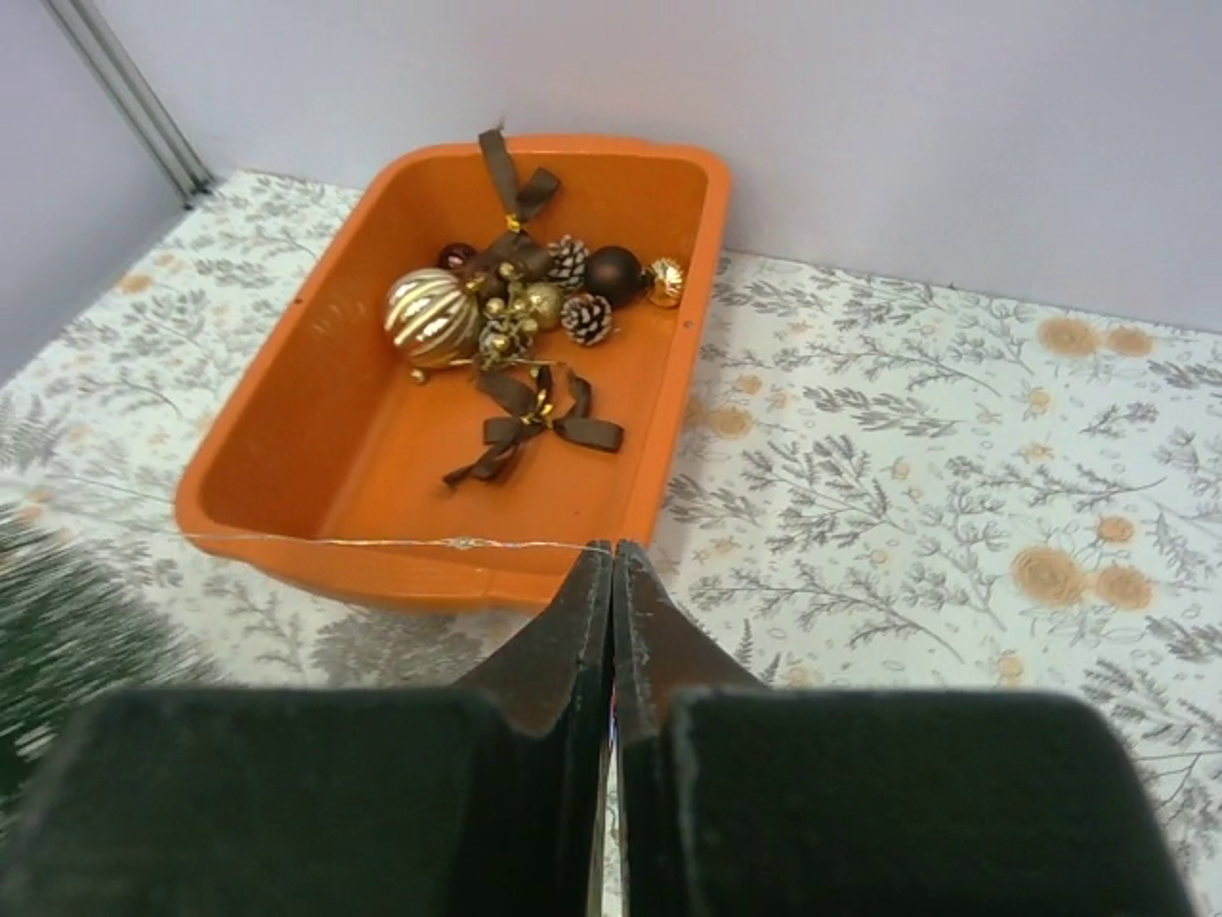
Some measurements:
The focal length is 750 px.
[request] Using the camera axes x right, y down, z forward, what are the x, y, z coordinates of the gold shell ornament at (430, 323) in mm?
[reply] (-137, -104, 546)
